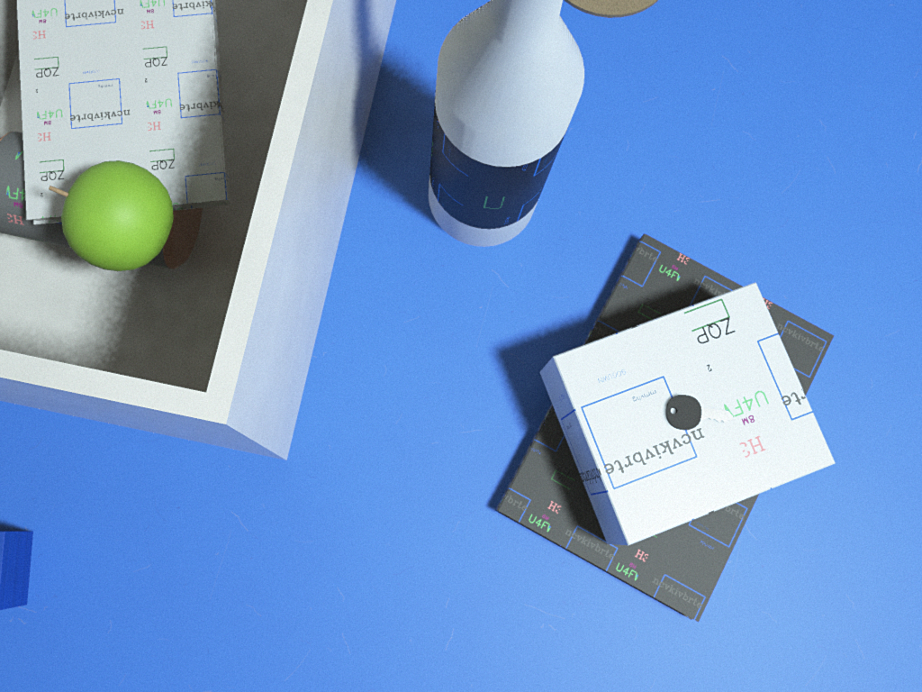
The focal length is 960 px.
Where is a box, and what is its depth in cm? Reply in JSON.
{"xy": [701, 461], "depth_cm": 57.2}
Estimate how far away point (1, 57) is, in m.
0.652
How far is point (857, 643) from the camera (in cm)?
63.3
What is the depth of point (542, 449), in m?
0.628
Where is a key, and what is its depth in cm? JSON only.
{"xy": [691, 413], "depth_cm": 57.4}
